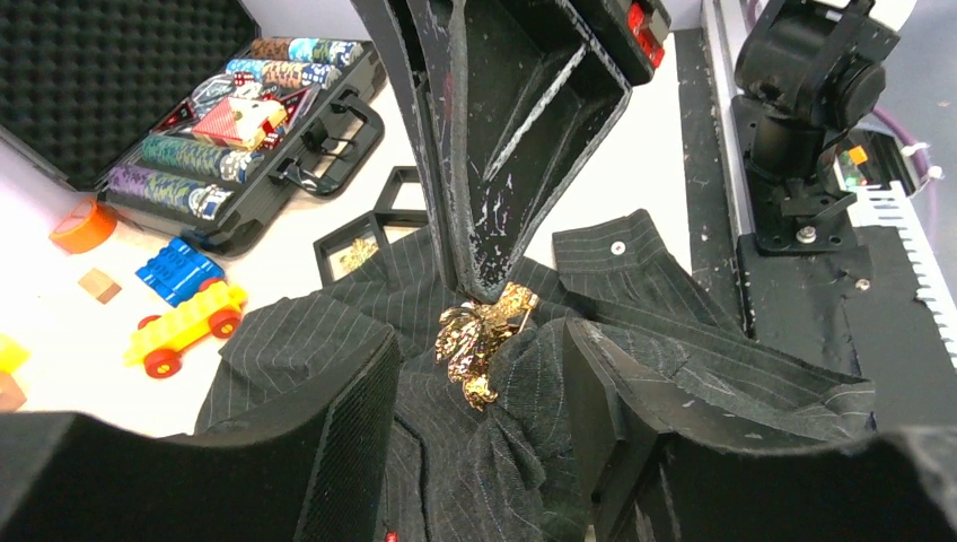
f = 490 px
> Which direction, left or right, should a viewer glance to move from the yellow toy car over to the brooch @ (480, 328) in this picture?
A. left B. right
B
> Someone behind the camera has a finger on the brooch. Should I tell them to slide it left or right to reach the yellow toy car?
A. right B. left
B
> In a depth visualization where nearer surfaces are drawn brighter, which would appear brighter, the brooch or the yellow toy car?
A. the brooch B. the yellow toy car
A
